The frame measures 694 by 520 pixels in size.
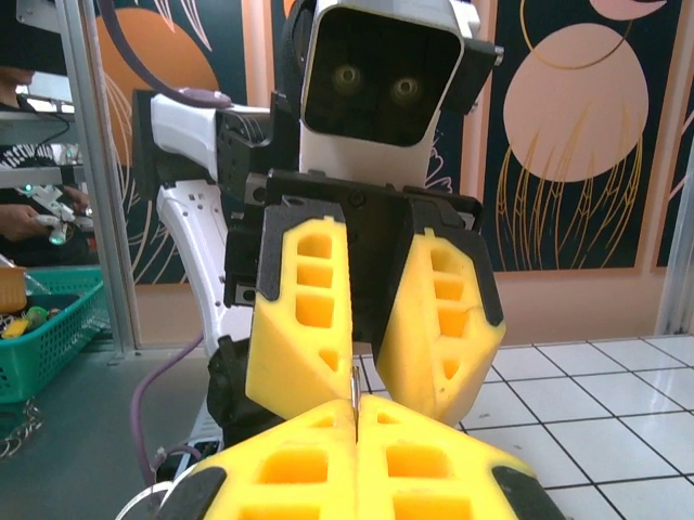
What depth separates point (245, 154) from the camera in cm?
27.1

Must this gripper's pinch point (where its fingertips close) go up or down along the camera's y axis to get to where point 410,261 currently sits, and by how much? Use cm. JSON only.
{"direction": "up", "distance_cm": 3.5}

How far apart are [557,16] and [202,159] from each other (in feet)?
2.082

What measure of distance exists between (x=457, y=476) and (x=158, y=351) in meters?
0.751

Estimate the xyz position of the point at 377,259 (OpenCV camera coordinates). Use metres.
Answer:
(0.012, -0.002, 0.168)

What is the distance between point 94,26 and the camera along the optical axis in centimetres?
60.5

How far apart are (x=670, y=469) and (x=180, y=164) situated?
2.006ft

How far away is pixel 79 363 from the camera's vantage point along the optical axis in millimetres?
685

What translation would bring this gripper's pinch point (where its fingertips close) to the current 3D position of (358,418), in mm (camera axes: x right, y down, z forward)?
(0, -6, -14)

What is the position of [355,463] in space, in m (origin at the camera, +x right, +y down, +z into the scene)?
(0.001, 0.030, 0.065)

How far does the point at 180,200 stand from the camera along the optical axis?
451 millimetres

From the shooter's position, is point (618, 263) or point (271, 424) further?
point (618, 263)

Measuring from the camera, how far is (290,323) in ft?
0.347

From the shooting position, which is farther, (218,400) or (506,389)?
(506,389)

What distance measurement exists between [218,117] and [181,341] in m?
0.521

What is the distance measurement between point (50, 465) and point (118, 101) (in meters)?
0.506

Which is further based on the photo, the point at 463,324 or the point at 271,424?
the point at 271,424

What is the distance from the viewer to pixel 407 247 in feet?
0.495

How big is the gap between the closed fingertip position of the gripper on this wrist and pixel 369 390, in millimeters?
534

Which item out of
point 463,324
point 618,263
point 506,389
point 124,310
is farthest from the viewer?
point 618,263

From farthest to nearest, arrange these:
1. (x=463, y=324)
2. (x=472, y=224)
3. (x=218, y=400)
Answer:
(x=218, y=400) > (x=472, y=224) > (x=463, y=324)

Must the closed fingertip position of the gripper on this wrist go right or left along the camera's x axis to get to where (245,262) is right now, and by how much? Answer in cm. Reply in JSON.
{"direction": "left", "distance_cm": 4.2}

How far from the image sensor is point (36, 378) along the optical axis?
1.892 ft

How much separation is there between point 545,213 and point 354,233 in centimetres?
69.9

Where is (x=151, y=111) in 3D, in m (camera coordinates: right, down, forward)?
(-0.196, -0.154, 0.426)

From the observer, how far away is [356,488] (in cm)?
6.0

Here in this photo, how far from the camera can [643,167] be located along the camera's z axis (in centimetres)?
75.3
